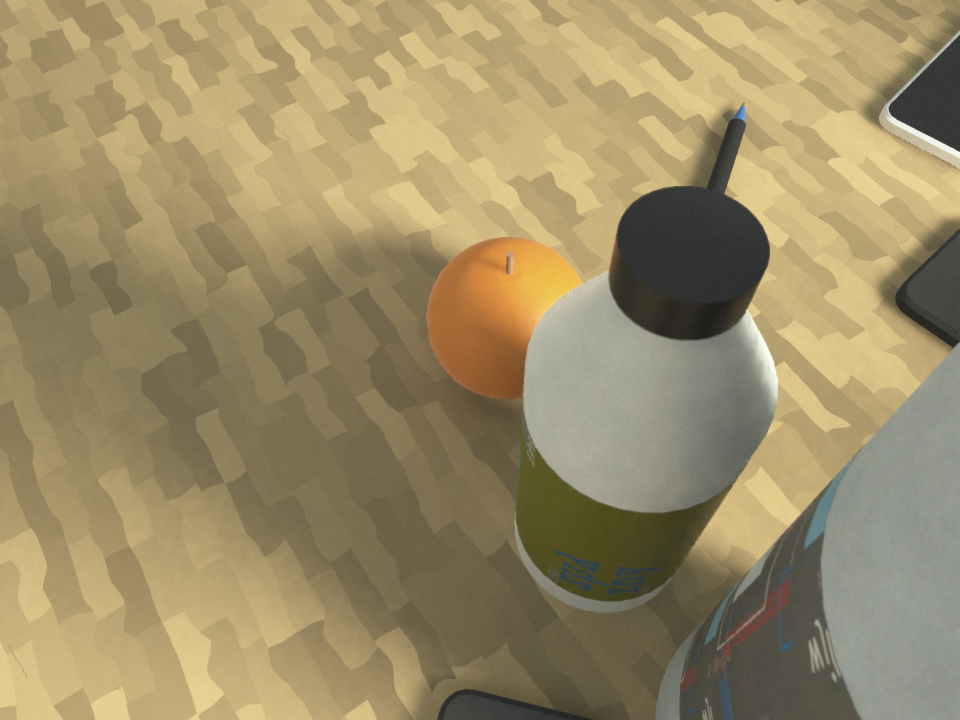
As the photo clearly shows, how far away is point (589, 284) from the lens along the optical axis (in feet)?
0.625

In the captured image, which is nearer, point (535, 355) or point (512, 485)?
point (535, 355)

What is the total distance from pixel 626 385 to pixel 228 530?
186 mm

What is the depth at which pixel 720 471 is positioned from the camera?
18.3 centimetres

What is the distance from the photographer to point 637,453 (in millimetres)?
179

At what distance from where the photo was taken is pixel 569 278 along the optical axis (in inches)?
11.54

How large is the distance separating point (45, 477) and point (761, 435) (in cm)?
26.7

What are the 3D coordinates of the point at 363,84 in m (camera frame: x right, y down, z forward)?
(-0.063, -0.149, 0.428)

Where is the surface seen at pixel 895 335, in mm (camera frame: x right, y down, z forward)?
(177, -10, 339)

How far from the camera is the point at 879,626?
0.109 meters

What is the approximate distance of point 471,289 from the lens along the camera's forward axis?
285 millimetres

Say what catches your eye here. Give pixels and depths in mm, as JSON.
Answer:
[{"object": "bottle", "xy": [643, 401], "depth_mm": 173}]

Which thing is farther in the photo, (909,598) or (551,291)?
(551,291)

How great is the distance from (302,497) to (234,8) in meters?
0.314

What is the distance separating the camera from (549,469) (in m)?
0.204

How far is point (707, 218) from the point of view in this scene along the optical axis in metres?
0.160

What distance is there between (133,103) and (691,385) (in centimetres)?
37.0

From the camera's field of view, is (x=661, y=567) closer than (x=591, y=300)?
No
